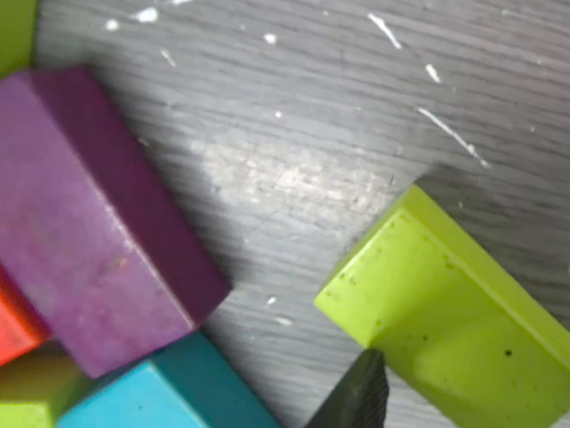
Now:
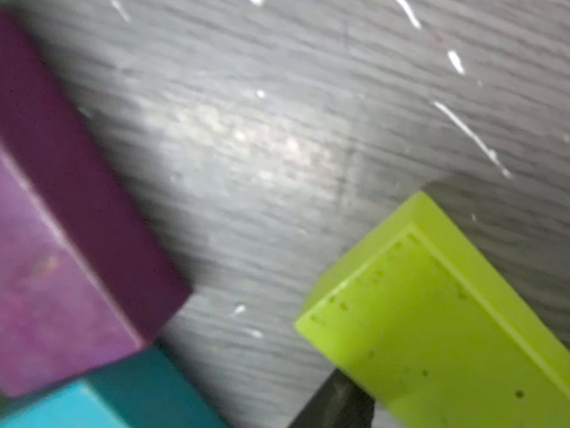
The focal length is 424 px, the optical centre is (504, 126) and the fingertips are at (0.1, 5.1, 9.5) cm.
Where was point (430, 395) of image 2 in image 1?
[431, 357]
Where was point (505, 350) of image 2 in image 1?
[491, 313]
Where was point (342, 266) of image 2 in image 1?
[351, 251]
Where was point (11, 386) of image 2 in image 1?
[93, 368]
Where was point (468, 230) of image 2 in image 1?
[456, 216]
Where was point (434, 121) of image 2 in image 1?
[419, 124]
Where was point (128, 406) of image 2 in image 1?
[185, 383]
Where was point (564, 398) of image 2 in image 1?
[548, 355]
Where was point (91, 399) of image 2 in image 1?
[155, 376]
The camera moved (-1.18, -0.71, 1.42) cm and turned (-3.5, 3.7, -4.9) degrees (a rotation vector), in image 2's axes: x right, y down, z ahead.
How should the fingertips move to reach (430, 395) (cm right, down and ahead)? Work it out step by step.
Same point in image 1: (431, 357)
Lens distortion: small
Corrected for the turn = (431, 357) rotated by (3.5, -3.7, 4.9) degrees = (387, 320)
Disparity in y = 320 − 395 = -75 px
Pixels from centre = 320 − 126 = 194 px
Depth = (focal length × move down − pixels from centre × move ahead) ÷ disparity = (424 × (-0.71) − 194 × 1.42) ÷ (-75) = (-301.04 − 275.48) ÷ (-75) = -576.52 ÷ (-75) = 7.7 cm
Right of the camera ≈ -1.3 cm
Down from the camera ≈ 4.5 cm
From the fingertips = (right, down, depth) − fingertips = (-1.3, 4.5, 7.7) − (0.1, 5.1, 9.5) = (-1.4, -0.6, -1.8) cm
Would the fingertips close on that exact spot? maybe
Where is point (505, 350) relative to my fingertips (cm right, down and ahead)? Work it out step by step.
Same point in image 1: (491, 313)
Lens distortion: small
Corrected for the turn = (491, 313) rotated by (3.5, -3.7, 4.9) degrees = (450, 281)
Disparity in y = 281 − 350 = -69 px
Pixels from centre = 281 − 126 = 155 px
Depth = (focal length × move down − pixels from centre × move ahead) ÷ disparity = (424 × (-0.71) − 155 × 1.42) ÷ (-69) = (-301.04 − 220.1) ÷ (-69) = -521.14 ÷ (-69) = 7.6 cm
Right of the camera ≈ 0.0 cm
Down from the camera ≈ 3.7 cm
From the fingertips = (right, down, depth) − fingertips = (0.0, 3.7, 7.6) − (0.1, 5.1, 9.5) = (-0.1, -1.4, -1.9) cm
Would the fingertips close on that exact spot? no
